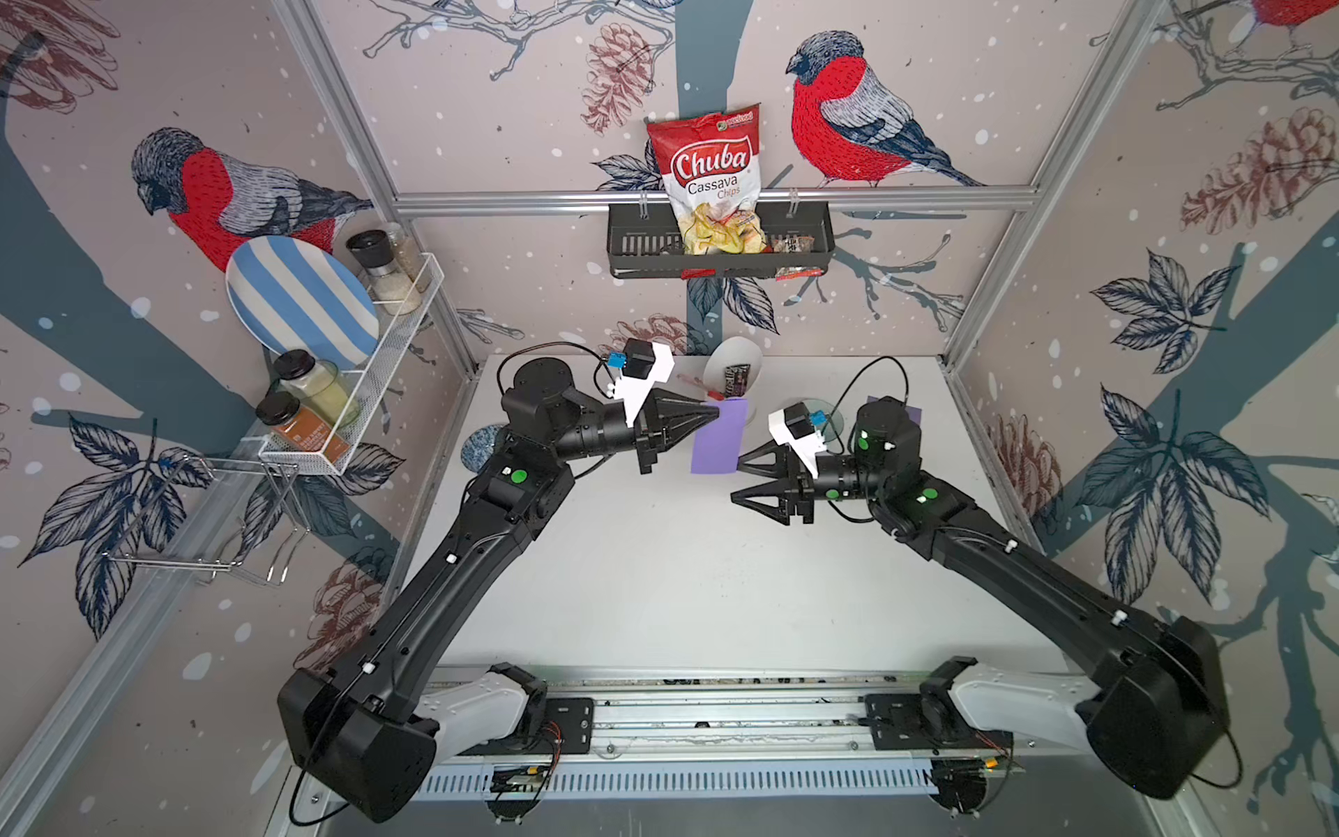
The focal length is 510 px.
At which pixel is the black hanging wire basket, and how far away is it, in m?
(644, 239), 0.961 m
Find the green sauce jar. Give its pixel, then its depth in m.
(319, 386), 0.658 m
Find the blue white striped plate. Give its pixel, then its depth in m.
(316, 307), 0.743 m
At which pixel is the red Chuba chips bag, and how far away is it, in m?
(710, 164), 0.815 m
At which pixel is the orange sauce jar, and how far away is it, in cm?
(307, 430), 63.0 cm
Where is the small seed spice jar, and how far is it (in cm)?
(406, 250), 86.1 cm
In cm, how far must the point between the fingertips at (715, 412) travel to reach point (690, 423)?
3.3
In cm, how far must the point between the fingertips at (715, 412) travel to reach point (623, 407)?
10.9
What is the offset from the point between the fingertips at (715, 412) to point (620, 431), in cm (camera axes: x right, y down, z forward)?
-10.7, 2.0, -4.1
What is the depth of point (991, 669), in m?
0.629
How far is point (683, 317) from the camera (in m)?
1.205
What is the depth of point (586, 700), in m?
0.769
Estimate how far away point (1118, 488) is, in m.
0.807
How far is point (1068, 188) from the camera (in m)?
0.903
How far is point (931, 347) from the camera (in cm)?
125.2
